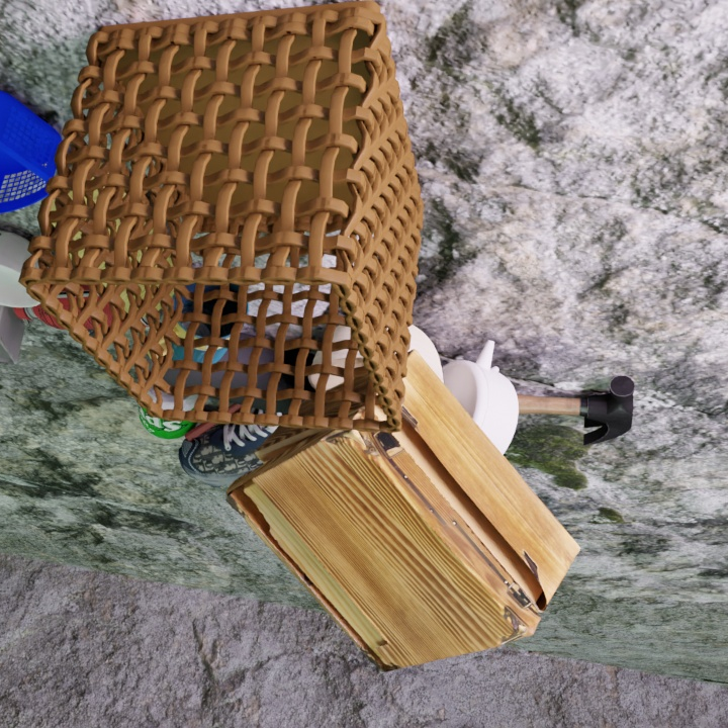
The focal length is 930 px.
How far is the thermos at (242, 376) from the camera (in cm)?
112.3
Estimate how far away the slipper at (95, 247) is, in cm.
89.7
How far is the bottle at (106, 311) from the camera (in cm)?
104.8
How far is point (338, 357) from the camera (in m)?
1.000
